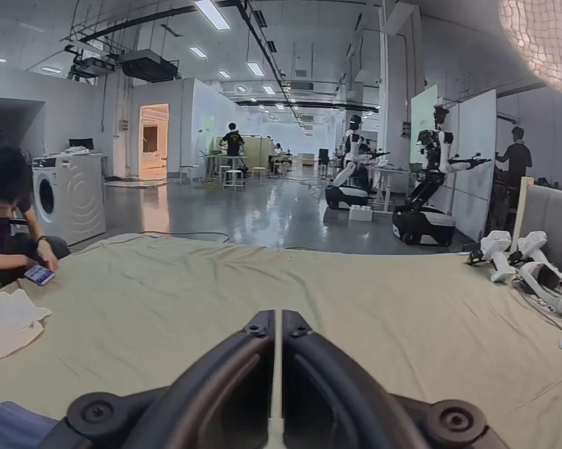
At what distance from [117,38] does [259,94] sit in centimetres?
459.5

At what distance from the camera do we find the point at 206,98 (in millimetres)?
6517

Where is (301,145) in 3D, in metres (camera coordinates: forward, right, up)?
(6.815, 0.575, 2.197)

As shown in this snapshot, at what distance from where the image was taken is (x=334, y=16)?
5050 mm

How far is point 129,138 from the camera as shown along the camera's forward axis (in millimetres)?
6368

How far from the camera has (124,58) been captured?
469.1 cm

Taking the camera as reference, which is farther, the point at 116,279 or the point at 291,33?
the point at 291,33

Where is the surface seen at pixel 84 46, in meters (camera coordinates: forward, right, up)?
(3.772, -4.700, 4.110)

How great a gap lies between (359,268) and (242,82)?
771.0 cm

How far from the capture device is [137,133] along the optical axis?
20.733 ft

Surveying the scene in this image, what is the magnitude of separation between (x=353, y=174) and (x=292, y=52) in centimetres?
505.6

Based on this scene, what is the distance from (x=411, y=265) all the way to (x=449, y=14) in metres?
7.071

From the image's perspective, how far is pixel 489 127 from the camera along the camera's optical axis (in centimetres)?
201.1

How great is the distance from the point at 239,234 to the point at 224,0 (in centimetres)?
442.0

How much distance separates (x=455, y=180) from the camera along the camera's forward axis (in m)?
2.949

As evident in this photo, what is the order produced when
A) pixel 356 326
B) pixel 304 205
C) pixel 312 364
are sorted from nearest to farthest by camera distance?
pixel 312 364, pixel 356 326, pixel 304 205

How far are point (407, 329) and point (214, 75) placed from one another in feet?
27.107

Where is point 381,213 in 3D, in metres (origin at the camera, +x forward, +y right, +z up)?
(3.756, 1.561, 0.150)

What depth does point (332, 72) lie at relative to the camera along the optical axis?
6.897 metres

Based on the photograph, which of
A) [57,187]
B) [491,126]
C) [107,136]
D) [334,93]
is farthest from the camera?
[334,93]

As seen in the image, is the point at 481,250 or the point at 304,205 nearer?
the point at 481,250

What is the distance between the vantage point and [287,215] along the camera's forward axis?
11.858 feet

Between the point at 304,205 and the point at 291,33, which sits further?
the point at 291,33
